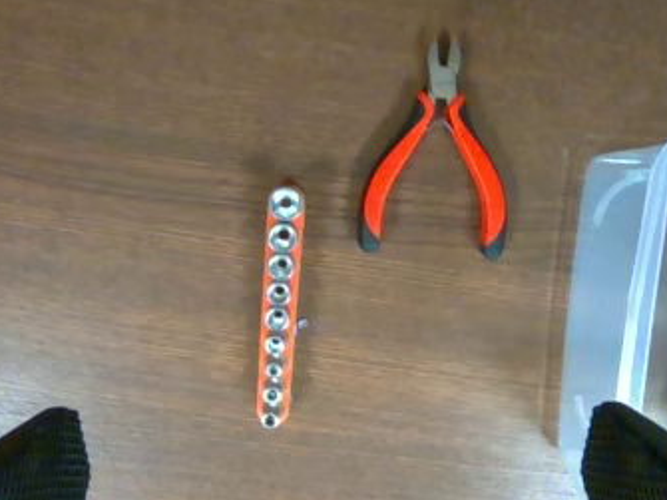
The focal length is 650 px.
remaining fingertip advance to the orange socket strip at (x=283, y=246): 0.20 metres
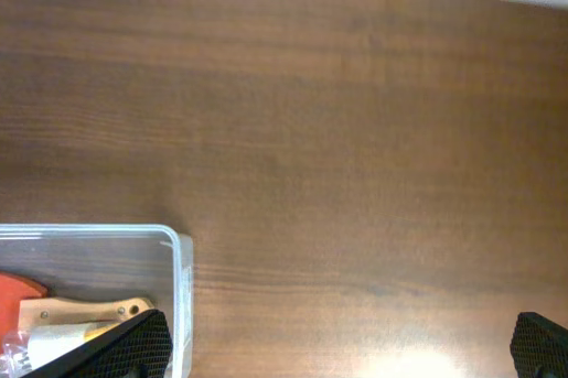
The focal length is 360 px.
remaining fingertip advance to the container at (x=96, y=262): 0.26 metres
